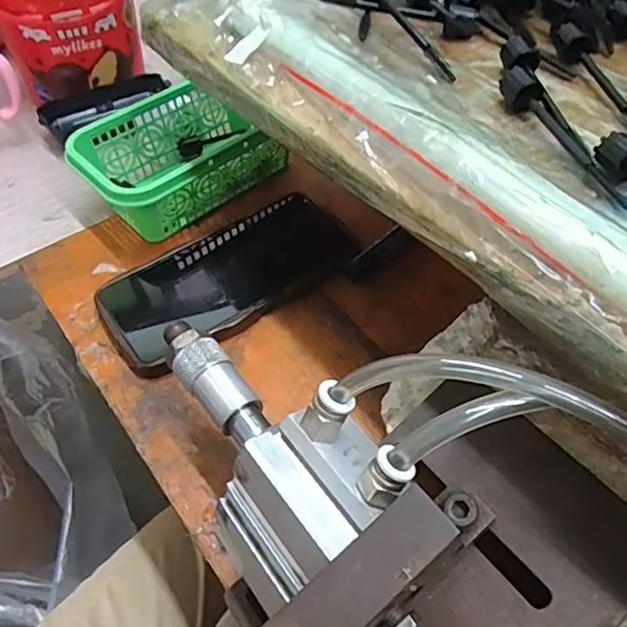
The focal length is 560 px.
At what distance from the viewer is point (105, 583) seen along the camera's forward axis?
41.8cm

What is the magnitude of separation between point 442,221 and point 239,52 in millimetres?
154

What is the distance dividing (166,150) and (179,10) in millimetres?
129

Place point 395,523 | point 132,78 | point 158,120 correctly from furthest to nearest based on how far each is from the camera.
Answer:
1. point 132,78
2. point 158,120
3. point 395,523

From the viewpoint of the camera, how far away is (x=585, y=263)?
0.577 feet

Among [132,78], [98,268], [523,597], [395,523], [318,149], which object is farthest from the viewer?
[132,78]

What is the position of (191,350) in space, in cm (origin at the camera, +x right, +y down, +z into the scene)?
(-5.5, 1.7, 25.4)

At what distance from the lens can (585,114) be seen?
253mm

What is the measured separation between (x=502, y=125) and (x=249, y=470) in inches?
7.13

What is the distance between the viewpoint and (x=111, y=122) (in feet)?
1.314

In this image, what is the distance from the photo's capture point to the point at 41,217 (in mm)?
425

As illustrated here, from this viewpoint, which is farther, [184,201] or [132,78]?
[132,78]

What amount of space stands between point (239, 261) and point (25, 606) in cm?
38.8

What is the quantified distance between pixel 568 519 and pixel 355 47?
0.236 meters

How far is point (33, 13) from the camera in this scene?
1.400 feet

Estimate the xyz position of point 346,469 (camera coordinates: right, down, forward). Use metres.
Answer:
(0.012, 0.055, 0.200)

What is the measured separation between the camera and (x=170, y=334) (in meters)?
0.260

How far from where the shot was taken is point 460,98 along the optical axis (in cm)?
26.1

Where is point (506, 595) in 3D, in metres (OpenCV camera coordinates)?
(0.074, 0.108, 0.214)

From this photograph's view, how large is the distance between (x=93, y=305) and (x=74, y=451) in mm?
288

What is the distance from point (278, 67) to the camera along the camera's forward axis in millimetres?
276

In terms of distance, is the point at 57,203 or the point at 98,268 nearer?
the point at 98,268

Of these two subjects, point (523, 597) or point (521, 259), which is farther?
point (523, 597)
